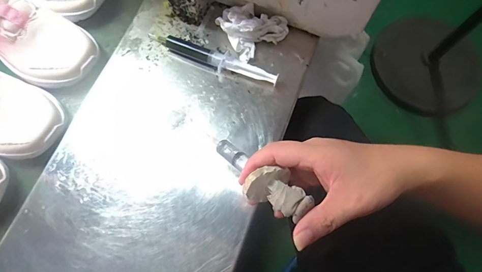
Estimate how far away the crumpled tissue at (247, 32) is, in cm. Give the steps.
Edge pixels: (234, 51), (285, 18)
Actual size ≈ 7.6 cm
Size in the image = √((285 - 234)² + (51 - 18)²) = 61 px
Focal length ≈ 310 px
Depth = focal length × actual size / size in the image = 310 × 7.6 / 61 = 38.6 cm
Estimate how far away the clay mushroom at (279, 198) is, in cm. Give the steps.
Edge pixels: (248, 175), (313, 207)
Actual size ≈ 6.1 cm
Size in the image = √((313 - 248)² + (207 - 175)²) = 72 px
Depth = focal length × actual size / size in the image = 310 × 6.1 / 72 = 26.3 cm
